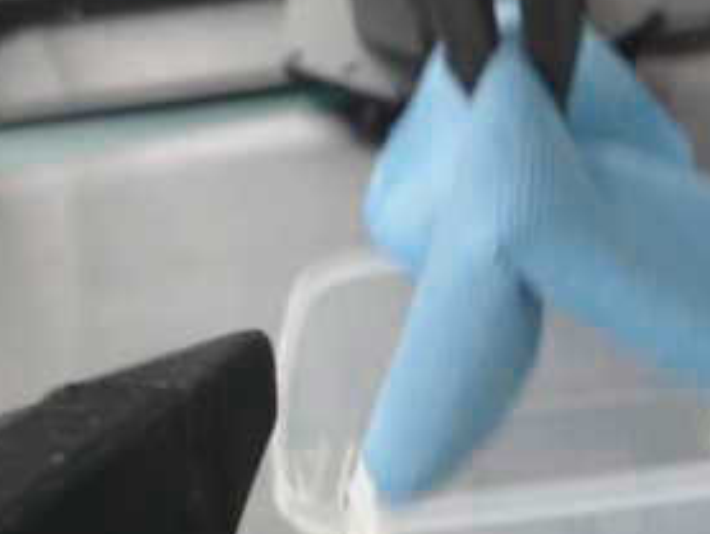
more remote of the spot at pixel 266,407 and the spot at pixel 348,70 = the spot at pixel 348,70
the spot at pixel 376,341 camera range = 23.1 inches
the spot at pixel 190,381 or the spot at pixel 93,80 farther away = the spot at pixel 93,80
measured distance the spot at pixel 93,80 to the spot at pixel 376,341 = 13.1 inches
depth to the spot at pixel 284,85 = 32.2 inches
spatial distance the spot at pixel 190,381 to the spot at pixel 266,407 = 1.0 inches
